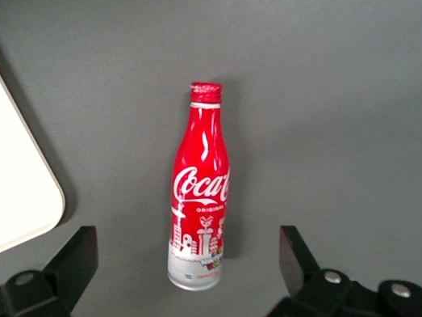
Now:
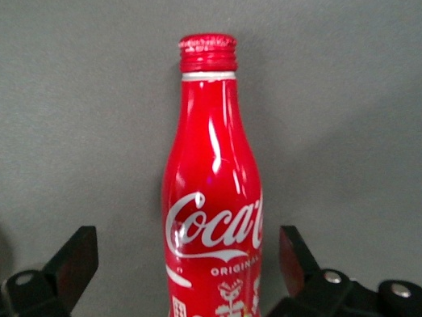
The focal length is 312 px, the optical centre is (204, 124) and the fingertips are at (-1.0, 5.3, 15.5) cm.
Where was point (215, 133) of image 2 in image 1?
[205, 138]
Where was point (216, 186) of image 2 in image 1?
[203, 165]
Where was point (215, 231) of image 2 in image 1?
[200, 188]
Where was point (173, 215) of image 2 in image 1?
[178, 178]
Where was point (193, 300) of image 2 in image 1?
[185, 225]
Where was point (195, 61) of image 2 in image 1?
[198, 97]
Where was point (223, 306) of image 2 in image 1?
[201, 229]
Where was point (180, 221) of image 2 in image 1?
[182, 182]
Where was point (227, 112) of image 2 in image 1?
[214, 127]
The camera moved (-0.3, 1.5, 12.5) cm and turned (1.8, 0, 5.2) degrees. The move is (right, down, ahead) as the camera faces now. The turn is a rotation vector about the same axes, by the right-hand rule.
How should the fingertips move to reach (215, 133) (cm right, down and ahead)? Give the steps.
In image 1: (205, 138)
Lens distortion: small, but the point shifts too little to triangulate reliably
Depth: about 14.2 cm
Right of the camera = (x - centre x) * depth / focal length = (215 - 204) * 14.2 / 312 = 0.5 cm
Down from the camera = (y - centre y) * depth / focal length = (133 - 124) * 14.2 / 312 = 0.4 cm
Offset = (right, down, depth) - fingertips = (0.5, 0.4, 14.2) - (-1.0, 5.3, 15.5) = (1.5, -4.9, -1.3) cm
Between the fingers? no
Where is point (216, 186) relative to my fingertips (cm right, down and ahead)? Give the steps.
In image 1: (203, 165)
Lens distortion: small, but the point shifts too little to triangulate reliably
Depth: about 13.9 cm
Right of the camera = (x - centre x) * depth / focal length = (216 - 204) * 13.9 / 312 = 0.5 cm
Down from the camera = (y - centre y) * depth / focal length = (186 - 124) * 13.9 / 312 = 2.8 cm
Offset = (right, down, depth) - fingertips = (0.5, 2.8, 13.9) - (-1.0, 5.3, 15.5) = (1.5, -2.5, -1.6) cm
Between the fingers? no
